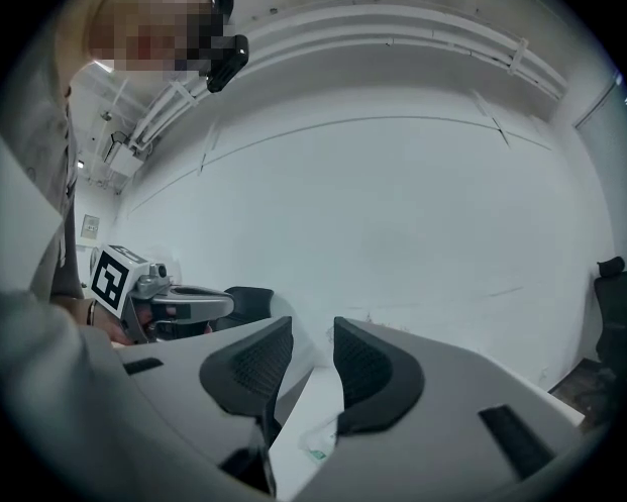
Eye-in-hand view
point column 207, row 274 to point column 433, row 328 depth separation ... 0.35 metres
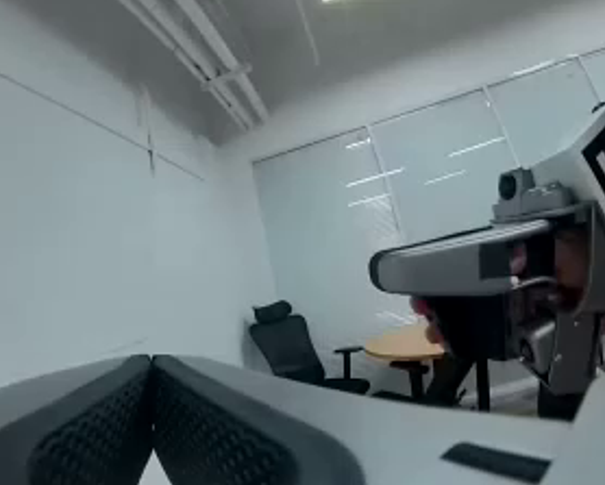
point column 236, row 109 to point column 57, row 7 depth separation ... 1.51 metres
